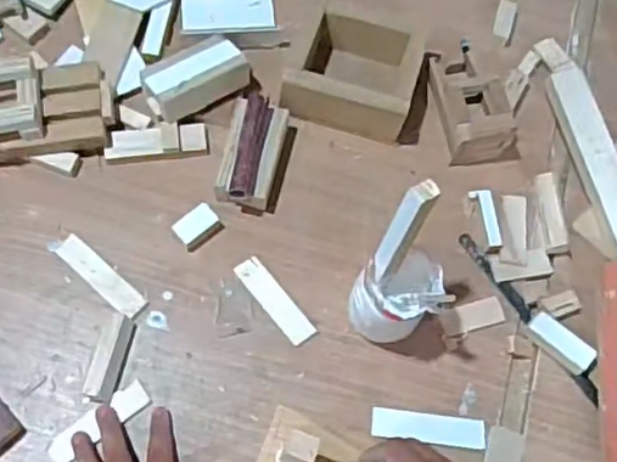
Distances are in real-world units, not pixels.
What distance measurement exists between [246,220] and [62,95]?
0.712 ft

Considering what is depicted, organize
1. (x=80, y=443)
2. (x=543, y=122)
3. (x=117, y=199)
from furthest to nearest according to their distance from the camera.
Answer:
(x=543, y=122) → (x=117, y=199) → (x=80, y=443)

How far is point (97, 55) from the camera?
70.7 centimetres

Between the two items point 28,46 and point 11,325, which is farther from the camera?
point 28,46

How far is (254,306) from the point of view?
0.63 m

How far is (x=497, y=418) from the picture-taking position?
2.054 feet

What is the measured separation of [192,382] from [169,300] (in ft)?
0.25

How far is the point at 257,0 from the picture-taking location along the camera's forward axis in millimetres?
767

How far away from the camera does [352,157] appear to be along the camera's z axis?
2.317ft

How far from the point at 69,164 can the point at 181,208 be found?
0.367 feet

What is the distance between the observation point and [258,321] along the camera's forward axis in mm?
629

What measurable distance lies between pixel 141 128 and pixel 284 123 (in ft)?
0.45

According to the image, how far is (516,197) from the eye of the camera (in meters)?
0.70

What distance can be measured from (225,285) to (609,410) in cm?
34.2

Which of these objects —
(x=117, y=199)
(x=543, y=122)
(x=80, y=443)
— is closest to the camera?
(x=80, y=443)

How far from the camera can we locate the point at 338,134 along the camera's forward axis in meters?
0.71

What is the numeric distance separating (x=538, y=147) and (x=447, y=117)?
0.10 metres

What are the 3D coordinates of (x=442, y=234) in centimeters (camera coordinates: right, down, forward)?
(12.4, 0.4, 69.0)

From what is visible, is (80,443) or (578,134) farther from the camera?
(578,134)

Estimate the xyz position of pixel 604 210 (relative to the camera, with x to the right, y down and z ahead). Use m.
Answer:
(0.269, -0.017, 0.683)

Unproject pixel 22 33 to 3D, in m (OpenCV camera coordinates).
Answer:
(-0.287, -0.197, 0.713)

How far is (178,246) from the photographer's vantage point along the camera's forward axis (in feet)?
2.13

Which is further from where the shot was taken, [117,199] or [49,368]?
[117,199]
